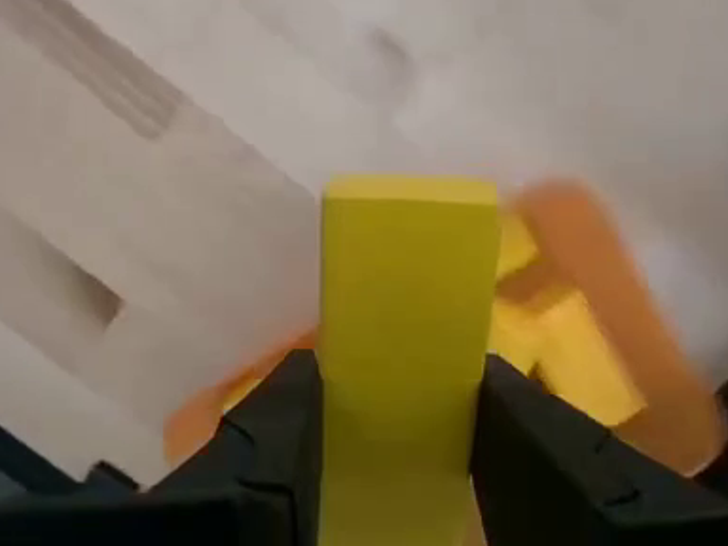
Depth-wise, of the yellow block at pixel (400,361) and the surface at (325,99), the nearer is the yellow block at pixel (400,361).
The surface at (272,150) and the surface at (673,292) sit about 203 mm from each other.
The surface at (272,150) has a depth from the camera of 281 mm.
